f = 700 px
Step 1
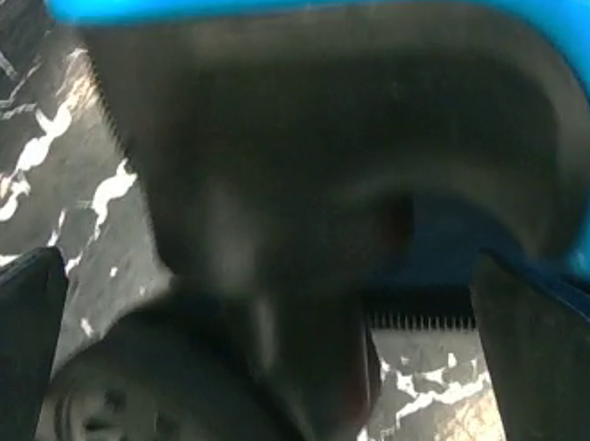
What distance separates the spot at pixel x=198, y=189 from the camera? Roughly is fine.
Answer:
4 inches
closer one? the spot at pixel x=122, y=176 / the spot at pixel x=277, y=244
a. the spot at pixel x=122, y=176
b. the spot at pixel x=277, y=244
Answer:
b. the spot at pixel x=277, y=244
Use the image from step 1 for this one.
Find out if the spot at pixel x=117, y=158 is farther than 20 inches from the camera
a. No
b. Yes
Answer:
a. No
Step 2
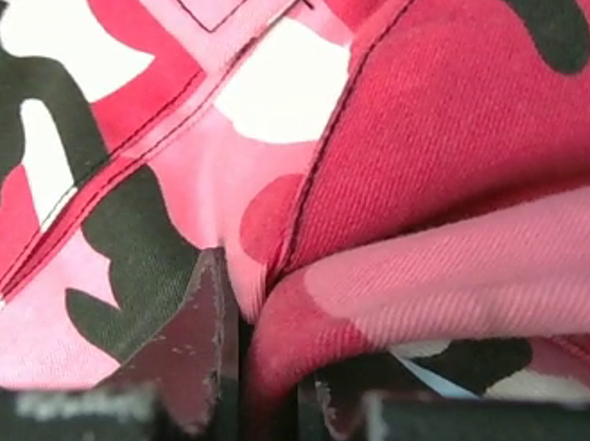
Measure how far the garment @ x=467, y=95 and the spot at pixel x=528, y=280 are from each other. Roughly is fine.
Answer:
2 inches
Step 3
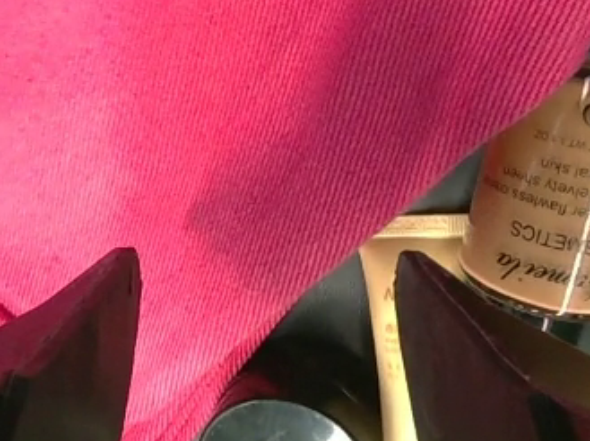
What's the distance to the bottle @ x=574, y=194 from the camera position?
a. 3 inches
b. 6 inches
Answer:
b. 6 inches
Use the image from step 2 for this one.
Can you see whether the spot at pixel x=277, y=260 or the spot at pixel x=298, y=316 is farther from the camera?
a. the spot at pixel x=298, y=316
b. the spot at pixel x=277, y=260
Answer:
b. the spot at pixel x=277, y=260
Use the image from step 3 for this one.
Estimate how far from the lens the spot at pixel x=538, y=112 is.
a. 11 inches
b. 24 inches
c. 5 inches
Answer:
c. 5 inches
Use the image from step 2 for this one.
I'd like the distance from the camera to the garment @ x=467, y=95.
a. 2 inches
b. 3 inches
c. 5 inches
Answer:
c. 5 inches
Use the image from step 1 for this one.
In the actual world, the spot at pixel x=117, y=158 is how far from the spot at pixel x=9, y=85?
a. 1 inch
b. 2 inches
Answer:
b. 2 inches
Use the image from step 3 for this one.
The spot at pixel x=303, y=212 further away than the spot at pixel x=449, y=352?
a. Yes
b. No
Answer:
a. Yes
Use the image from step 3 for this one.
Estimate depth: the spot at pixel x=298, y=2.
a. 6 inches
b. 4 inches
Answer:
a. 6 inches
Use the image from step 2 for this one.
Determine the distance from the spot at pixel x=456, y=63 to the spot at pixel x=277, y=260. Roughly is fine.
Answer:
2 inches
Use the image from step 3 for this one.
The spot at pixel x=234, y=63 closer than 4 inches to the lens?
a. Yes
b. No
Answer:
b. No
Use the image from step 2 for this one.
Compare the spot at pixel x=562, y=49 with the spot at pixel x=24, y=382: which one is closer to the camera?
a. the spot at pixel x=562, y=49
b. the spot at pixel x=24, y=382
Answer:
a. the spot at pixel x=562, y=49
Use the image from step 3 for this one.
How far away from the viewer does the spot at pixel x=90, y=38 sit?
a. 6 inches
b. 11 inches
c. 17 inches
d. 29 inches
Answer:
a. 6 inches
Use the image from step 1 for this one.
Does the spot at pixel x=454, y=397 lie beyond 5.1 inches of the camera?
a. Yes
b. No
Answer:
a. Yes
